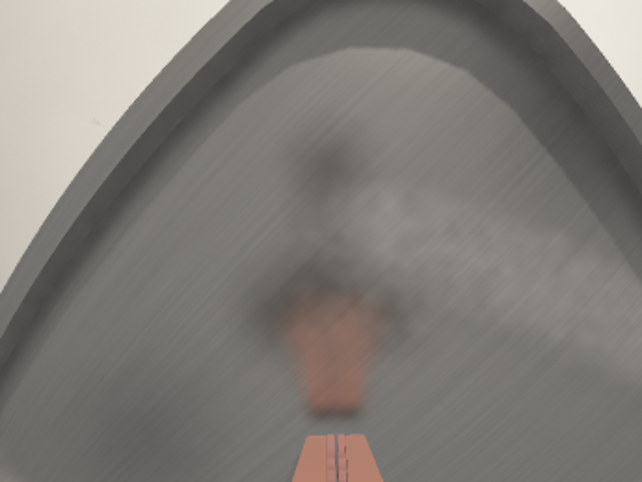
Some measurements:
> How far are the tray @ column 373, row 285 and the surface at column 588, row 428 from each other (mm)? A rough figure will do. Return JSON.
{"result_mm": 100}
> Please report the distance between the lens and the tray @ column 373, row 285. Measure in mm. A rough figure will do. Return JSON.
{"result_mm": 123}
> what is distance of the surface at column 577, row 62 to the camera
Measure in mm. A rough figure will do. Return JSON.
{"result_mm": 97}
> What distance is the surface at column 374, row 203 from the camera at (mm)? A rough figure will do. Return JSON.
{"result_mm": 120}
